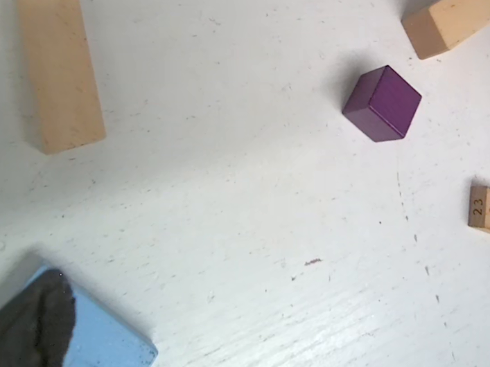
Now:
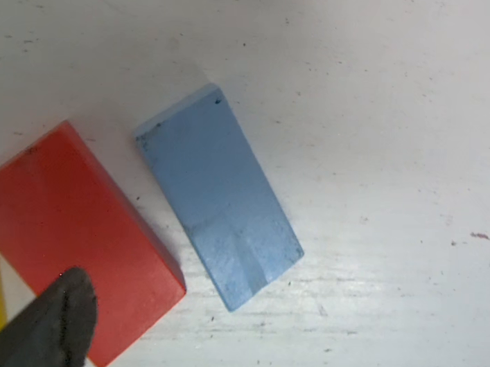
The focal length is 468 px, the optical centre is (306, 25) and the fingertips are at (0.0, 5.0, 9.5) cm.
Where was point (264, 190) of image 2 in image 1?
[108, 321]
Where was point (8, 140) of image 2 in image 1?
out of view
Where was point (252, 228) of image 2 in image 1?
[107, 355]
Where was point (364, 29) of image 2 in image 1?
[160, 156]
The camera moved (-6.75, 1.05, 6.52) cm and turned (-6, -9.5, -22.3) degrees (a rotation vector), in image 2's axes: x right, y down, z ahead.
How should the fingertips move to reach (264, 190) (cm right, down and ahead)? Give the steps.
In image 1: (108, 321)
Lens distortion: small
Corrected for the turn = (108, 321) rotated by (6, 9.5, 22.3) degrees = (124, 170)
Disparity in x = 124 - 264 = -140 px
Pixels from centre = 124 - 306 = -182 px
Depth = (focal length · move right - pixels from centre · move ahead) / disparity = (468 · (-6.75) - (-182) · 6.52) / (-140) = (-3159 - (-1186.64)) / (-140) = -1972.36 / (-140) = 14.1 cm
Right of the camera ≈ -1.3 cm
Down from the camera ≈ 4.7 cm
From the fingertips = (right, down, depth) - fingertips = (-1.3, 4.7, 14.1) - (0.0, 5.0, 9.5) = (-1.3, -0.3, 4.6) cm
Between the fingers? no
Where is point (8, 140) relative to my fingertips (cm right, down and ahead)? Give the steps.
In image 1: out of view, so can't triangulate
Depth ≈ 13.7 cm
Right of the camera ≈ -8.7 cm
Down from the camera ≈ 3.2 cm
From the fingertips = (right, down, depth) - fingertips = (-8.7, 3.2, 13.7) - (0.0, 5.0, 9.5) = (-8.7, -1.8, 4.2) cm
Between the fingers? no
